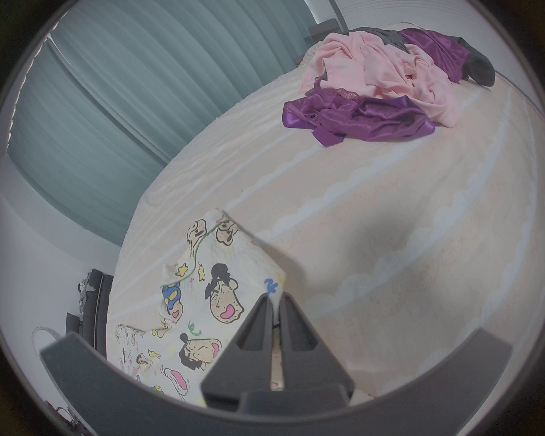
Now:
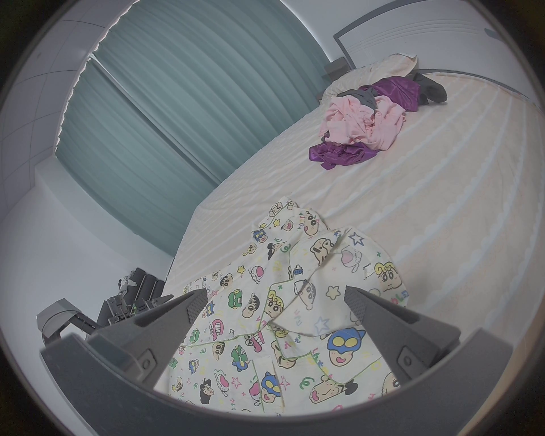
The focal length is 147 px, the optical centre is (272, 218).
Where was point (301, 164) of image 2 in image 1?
[267, 134]
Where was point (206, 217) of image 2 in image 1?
[142, 214]
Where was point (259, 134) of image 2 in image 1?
[221, 102]
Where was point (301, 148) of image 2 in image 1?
[270, 110]
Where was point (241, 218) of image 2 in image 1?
[165, 233]
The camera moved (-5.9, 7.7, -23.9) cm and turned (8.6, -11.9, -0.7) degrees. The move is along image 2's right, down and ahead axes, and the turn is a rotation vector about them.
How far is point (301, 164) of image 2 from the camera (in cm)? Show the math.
Match in image 1: (267, 134)
Lens distortion: too large to triangulate
Depth ≈ 51.6 cm
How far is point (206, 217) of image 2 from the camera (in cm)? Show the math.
Match in image 1: (142, 214)
Lens distortion: too large to triangulate
Depth ≈ 90.9 cm
